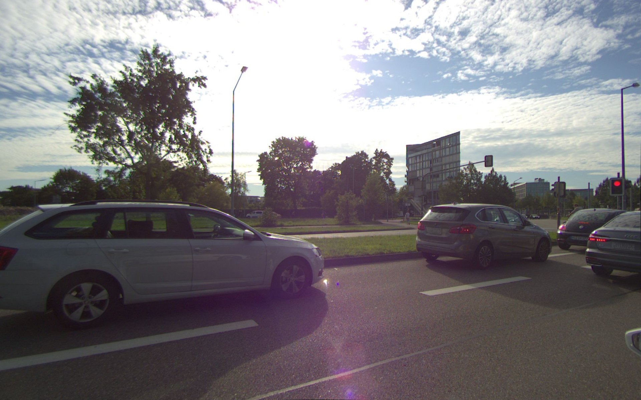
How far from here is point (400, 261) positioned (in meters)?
8.55

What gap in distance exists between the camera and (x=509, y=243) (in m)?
8.69

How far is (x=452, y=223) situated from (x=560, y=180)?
18.4 m

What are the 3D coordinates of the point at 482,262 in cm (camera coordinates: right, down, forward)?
(387, 141, 798)

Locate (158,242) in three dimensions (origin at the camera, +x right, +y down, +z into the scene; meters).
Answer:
(-2.13, 0.50, 4.25)

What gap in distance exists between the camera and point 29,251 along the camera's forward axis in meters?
3.63

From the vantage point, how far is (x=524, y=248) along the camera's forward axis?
29.3ft

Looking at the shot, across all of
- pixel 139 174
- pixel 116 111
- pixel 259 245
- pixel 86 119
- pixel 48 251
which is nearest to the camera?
pixel 48 251

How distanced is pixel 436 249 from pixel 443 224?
629mm

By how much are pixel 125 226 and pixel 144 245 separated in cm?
89

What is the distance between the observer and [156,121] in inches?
746

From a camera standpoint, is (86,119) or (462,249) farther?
(86,119)

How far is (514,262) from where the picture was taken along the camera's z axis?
340 inches

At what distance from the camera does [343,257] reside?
8402 mm

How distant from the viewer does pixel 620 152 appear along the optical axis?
2295 centimetres

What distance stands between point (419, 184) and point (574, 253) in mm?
27665

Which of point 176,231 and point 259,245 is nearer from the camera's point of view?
point 176,231

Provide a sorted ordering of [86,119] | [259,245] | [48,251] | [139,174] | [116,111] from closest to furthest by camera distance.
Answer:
[48,251]
[259,245]
[86,119]
[116,111]
[139,174]

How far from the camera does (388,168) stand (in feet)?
249

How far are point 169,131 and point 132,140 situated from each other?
2356 millimetres

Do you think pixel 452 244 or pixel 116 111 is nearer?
pixel 452 244

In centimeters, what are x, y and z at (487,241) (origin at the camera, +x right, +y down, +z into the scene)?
(411, 95, 820)

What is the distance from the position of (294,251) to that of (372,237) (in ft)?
25.6
